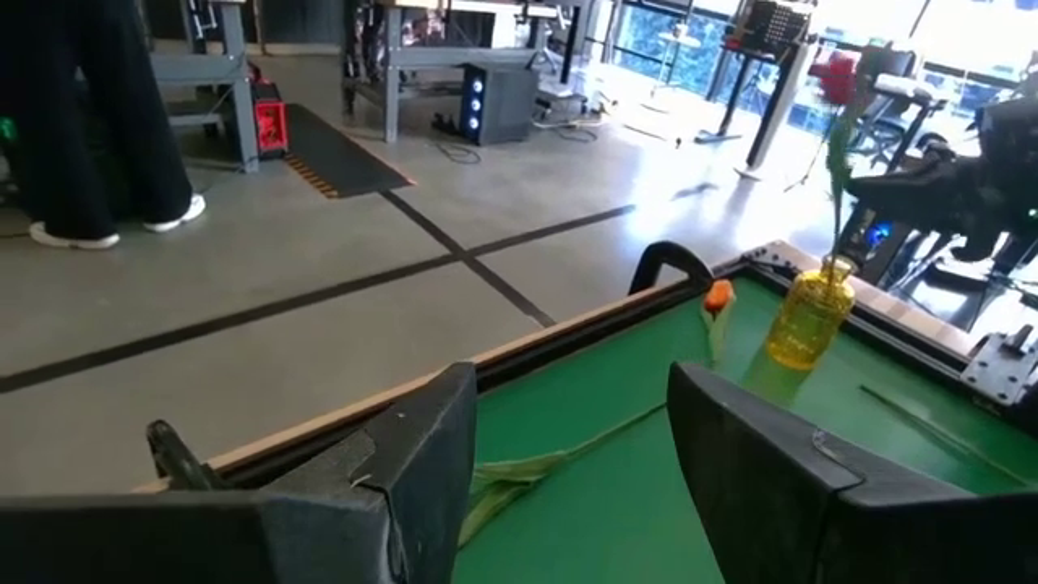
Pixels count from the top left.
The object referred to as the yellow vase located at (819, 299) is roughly 5.1 in long.
